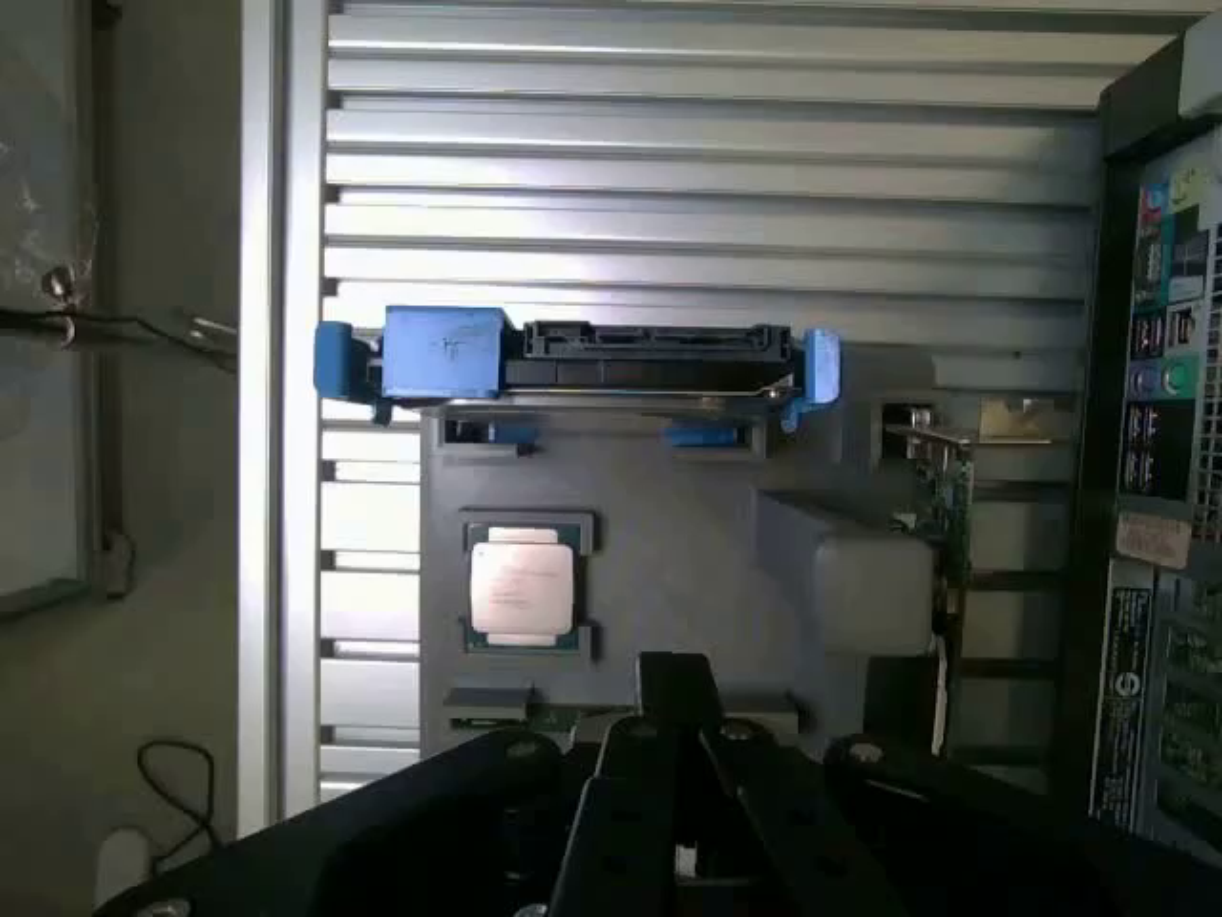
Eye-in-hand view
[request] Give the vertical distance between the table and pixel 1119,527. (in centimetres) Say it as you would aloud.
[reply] Three centimetres.
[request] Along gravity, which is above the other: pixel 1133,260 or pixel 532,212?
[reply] Pixel 1133,260.
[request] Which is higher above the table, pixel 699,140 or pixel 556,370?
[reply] Pixel 556,370.
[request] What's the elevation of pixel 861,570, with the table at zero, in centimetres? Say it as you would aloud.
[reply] Fifteen centimetres.
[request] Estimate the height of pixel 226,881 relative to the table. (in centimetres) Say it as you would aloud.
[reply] Twenty-six centimetres.
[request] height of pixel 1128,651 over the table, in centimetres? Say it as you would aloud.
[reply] Two centimetres.
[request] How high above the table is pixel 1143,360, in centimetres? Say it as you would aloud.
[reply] Three centimetres.
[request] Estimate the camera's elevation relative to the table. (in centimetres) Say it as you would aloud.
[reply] Thirty-three centimetres.
